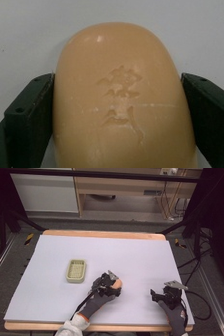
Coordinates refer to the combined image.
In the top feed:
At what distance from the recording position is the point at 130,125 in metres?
0.072

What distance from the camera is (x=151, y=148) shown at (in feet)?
0.233

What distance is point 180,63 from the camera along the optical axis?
0.394ft

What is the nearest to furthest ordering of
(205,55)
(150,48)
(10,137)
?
1. (10,137)
2. (150,48)
3. (205,55)

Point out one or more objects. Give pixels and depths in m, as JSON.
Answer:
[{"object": "soap", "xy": [124, 115], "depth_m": 0.074}]

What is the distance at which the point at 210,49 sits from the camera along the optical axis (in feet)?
0.408

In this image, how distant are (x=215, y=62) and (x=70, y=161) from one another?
96 millimetres

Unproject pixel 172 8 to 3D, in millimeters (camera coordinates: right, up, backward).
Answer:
(38, 48, -135)

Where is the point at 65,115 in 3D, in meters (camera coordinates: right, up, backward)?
(-0.017, -0.012, -0.077)

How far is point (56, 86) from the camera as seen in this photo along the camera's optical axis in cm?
8.5

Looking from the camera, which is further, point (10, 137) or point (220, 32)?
point (220, 32)

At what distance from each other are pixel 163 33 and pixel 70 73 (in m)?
0.070

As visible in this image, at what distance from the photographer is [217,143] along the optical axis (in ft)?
0.243

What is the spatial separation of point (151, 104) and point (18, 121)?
0.148 feet

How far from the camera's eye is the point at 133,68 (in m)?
0.082

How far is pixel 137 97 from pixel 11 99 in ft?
0.227

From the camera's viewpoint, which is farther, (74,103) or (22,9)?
(22,9)

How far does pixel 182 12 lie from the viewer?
5.27 inches
